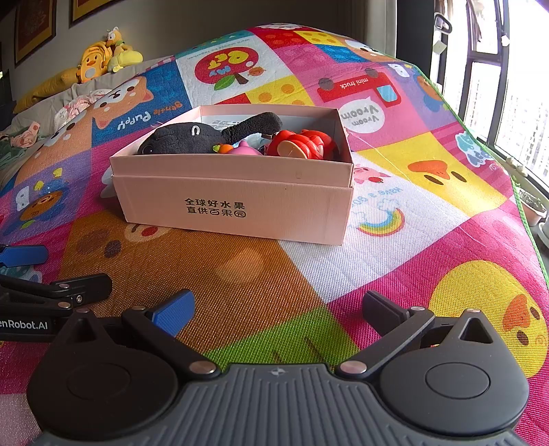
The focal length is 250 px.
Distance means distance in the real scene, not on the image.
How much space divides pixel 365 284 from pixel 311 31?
2.099ft

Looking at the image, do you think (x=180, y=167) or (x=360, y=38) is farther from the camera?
(x=360, y=38)

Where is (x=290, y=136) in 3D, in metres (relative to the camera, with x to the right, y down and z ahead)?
(0.009, -0.076, 0.195)

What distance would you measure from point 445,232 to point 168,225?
0.816 feet

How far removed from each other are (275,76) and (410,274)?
1.334 ft

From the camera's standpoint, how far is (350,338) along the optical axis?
13.3cm

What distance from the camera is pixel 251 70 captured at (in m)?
0.41

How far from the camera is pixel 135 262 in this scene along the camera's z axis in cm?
17.8

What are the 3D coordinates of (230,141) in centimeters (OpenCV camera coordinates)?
(-4.2, -8.0, 21.7)

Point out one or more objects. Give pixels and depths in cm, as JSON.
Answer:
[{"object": "pink cardboard box", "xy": [237, 209], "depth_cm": 18.5}, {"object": "black plush toy", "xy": [185, 138], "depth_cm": 18.7}, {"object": "red plastic toy", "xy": [302, 144], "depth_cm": 18.1}, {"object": "yellow plush toy", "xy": [100, 61], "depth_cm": 95.8}]

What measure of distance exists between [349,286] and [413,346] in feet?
0.31

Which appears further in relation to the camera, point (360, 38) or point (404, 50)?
point (404, 50)

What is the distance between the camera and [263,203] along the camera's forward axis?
0.590 feet

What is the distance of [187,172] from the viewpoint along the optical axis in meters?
0.17

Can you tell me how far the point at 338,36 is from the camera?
51.7cm

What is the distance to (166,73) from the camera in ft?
1.38

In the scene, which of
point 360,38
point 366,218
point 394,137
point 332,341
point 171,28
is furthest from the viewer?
point 171,28

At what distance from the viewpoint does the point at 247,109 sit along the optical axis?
31.9cm
